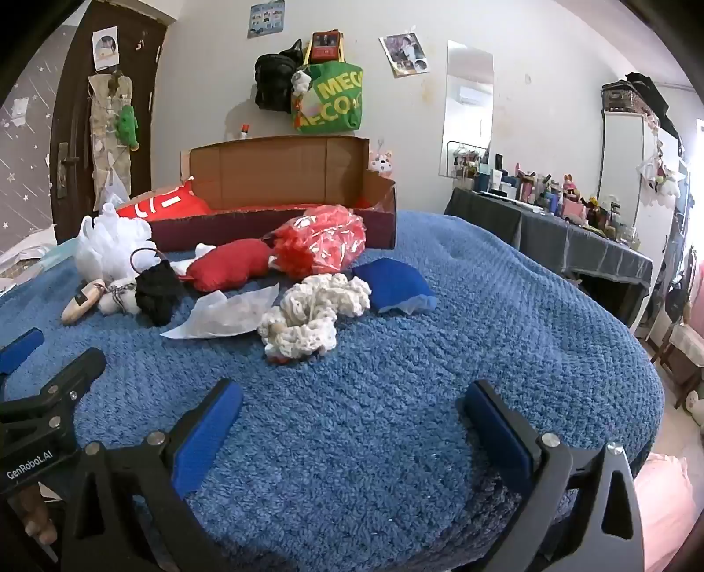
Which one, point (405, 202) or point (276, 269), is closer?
point (276, 269)

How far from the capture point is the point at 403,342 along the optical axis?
0.458ft

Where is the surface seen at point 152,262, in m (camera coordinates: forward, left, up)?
(0.197, 0.185, 0.039)

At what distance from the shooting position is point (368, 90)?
3.457 feet

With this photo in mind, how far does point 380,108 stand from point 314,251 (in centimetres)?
135.5

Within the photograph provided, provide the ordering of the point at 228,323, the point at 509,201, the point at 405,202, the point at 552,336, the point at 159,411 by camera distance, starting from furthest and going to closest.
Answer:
the point at 405,202 > the point at 509,201 > the point at 552,336 > the point at 228,323 > the point at 159,411

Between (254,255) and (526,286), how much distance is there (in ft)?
0.799

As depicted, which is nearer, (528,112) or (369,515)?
(369,515)

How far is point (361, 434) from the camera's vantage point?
9.0 cm

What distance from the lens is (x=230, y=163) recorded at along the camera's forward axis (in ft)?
1.398

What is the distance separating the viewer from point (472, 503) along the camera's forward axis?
2.52 inches

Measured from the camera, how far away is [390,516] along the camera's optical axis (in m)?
0.063

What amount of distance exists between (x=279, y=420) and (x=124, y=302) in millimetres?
154

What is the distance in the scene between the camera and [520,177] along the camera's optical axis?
3.746ft

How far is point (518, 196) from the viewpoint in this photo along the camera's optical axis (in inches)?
46.10

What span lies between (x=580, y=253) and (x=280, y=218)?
3.738 ft

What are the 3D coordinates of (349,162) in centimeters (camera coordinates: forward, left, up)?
(45.1, 0.6, 26.6)

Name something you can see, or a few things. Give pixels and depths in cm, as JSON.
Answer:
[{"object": "red cushion", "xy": [229, 266], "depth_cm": 17.8}, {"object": "red bagged puff", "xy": [321, 240], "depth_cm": 17.8}, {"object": "open cardboard box", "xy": [282, 176], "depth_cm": 45.4}, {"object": "crumpled white wrapper", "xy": [225, 317], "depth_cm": 13.7}, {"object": "cluttered table", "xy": [563, 211], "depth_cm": 106.6}]
